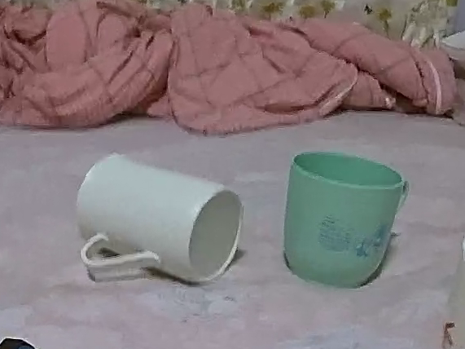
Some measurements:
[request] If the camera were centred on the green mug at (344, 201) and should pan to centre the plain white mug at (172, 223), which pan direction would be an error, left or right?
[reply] right
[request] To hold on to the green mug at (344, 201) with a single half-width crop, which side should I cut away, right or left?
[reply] left
